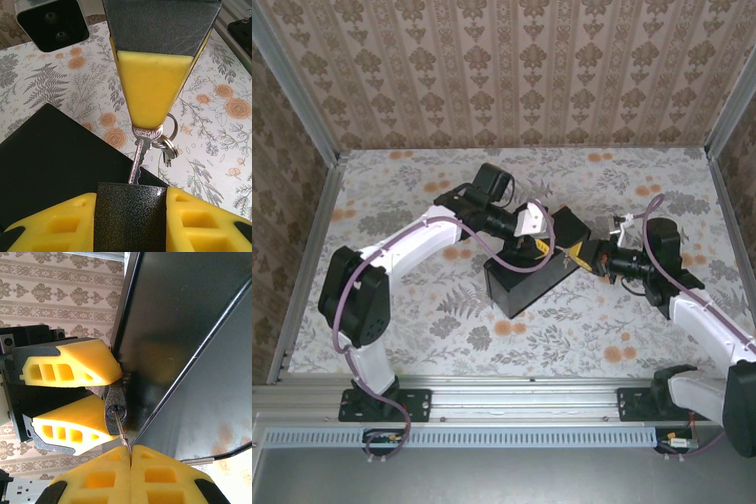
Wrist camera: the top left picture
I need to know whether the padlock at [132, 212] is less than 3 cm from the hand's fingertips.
yes
